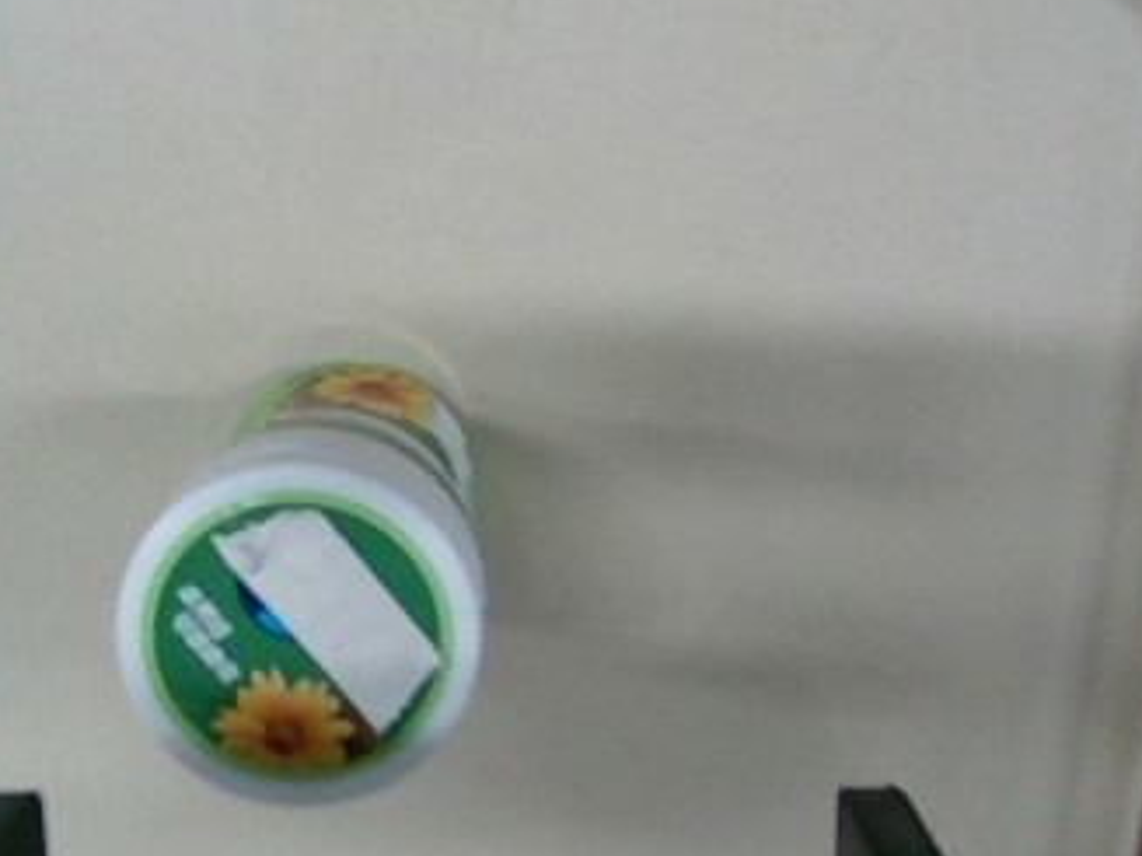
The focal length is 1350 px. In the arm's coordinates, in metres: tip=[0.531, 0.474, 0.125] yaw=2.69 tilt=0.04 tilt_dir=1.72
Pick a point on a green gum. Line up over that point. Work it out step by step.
Green gum: at (302, 623)
Spot straight below the gripper: (461, 645)
Gap right in the image ≈ -0.023 m
Gap up in the image ≈ 0.004 m
Image right, in the arm's axes = (cos(yaw), sin(yaw)) = (cos(2.69), sin(2.69)) = (-0.900, 0.436)
Image up, in the arm's axes = (-sin(yaw), cos(yaw)) = (-0.436, -0.900)
Move = gap right × image right + gap up × image up = -0.023 × (-0.900, 0.436) + 0.004 × (-0.436, -0.900) = (0.019, -0.014) m
New position = tip + move = (0.531, 0.474) + (0.019, -0.014) = (0.550, 0.460) m
Distance to move = √(0.019² + (-0.014)²) = 0.024 m
Lined up before the move (within 0.02 m)? 0.024 ≥ 0.02, so no
